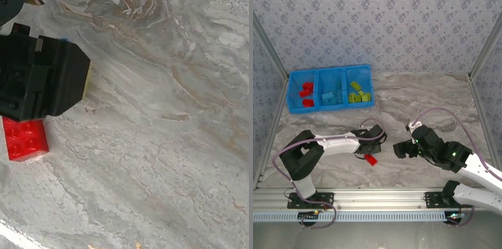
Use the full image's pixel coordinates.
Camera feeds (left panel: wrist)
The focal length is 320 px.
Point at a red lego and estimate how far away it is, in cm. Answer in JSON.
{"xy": [26, 138], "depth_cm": 29.2}
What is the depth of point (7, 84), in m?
0.216
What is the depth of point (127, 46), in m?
0.323
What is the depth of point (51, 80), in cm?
23.3
